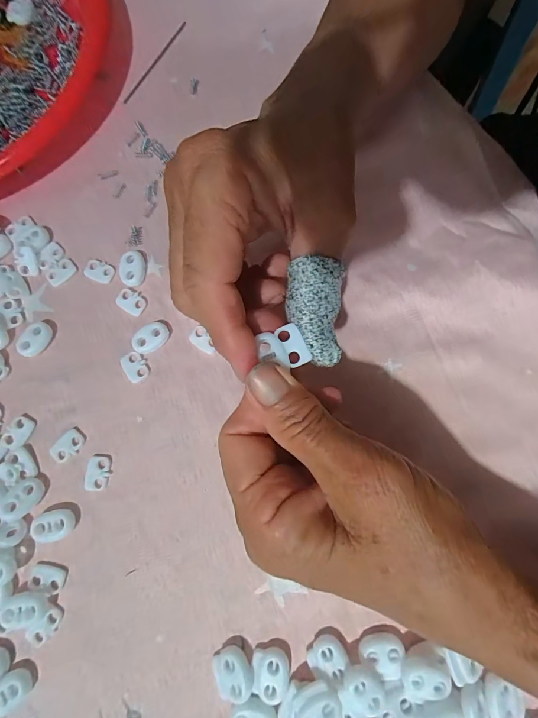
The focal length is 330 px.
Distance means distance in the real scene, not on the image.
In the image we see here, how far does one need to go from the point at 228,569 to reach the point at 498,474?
0.155 metres

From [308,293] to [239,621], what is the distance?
0.168m

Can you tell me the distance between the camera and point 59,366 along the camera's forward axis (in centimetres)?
20.0

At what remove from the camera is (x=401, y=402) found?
19.0cm

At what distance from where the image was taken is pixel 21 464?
0.604ft

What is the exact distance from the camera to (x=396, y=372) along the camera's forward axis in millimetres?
194

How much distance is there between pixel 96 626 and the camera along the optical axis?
0.170 metres

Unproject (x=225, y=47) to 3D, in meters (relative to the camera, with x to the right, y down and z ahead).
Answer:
(-0.032, -0.232, 0.247)

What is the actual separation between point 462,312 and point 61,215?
10.22 inches

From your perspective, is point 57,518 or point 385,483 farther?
point 57,518

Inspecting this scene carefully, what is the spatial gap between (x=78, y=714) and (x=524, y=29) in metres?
0.742

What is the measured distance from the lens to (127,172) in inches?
8.82

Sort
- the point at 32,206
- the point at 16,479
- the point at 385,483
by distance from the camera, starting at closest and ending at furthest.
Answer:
the point at 385,483
the point at 16,479
the point at 32,206

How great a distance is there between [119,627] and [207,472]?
0.087 m

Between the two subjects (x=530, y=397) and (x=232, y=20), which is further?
(x=232, y=20)

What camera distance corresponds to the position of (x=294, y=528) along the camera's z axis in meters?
0.115

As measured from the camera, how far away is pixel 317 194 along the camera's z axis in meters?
0.134

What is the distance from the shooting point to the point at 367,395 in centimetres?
19.1

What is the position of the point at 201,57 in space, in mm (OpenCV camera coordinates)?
(-50, -223, 245)

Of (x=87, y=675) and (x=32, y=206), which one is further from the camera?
(x=32, y=206)

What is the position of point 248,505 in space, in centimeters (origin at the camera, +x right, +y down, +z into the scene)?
(-0.8, 5.5, 12.4)

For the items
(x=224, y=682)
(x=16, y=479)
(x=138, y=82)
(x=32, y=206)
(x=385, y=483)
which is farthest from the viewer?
(x=138, y=82)

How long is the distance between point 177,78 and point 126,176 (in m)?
0.086
